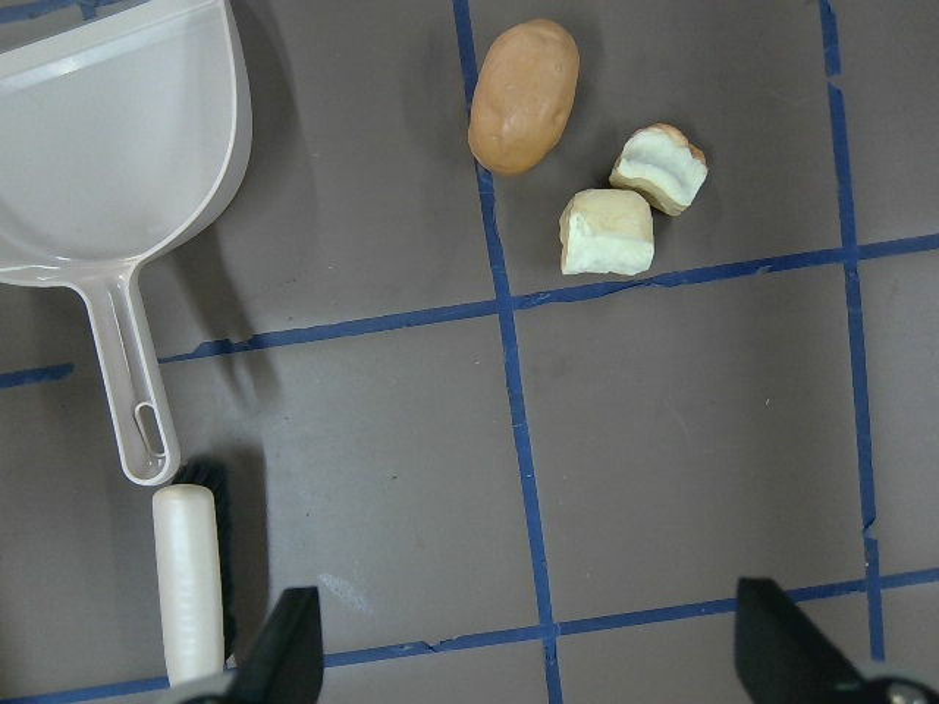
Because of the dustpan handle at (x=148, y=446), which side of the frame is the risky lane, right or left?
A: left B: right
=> A
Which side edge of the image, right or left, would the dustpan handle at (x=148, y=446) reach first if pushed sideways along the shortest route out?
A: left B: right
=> A
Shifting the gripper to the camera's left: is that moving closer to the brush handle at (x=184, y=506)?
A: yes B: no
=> A
